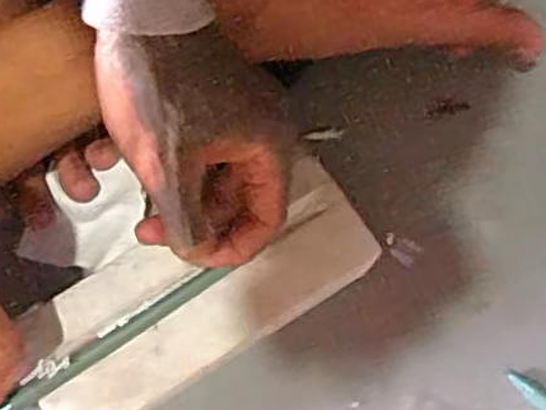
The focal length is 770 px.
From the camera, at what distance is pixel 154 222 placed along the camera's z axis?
361 mm

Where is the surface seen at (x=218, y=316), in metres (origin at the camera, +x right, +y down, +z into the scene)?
(-0.028, 0.055, 0.381)

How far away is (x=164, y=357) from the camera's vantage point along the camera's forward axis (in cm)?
37.5

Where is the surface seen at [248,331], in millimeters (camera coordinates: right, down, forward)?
(-13, 62, 380)

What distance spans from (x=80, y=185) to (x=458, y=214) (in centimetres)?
21.2

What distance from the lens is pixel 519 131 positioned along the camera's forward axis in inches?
17.95

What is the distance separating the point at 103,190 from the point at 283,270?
4.42 inches

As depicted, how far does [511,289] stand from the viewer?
42.8 centimetres

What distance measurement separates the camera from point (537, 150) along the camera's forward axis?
45.5cm

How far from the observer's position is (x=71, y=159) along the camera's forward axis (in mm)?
418

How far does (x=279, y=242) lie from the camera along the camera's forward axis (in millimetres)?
392

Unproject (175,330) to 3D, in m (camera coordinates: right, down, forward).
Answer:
(-0.049, 0.061, 0.377)

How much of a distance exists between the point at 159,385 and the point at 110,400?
0.081 feet

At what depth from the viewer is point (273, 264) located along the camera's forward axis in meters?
0.39

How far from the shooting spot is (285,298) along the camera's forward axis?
1.254 feet
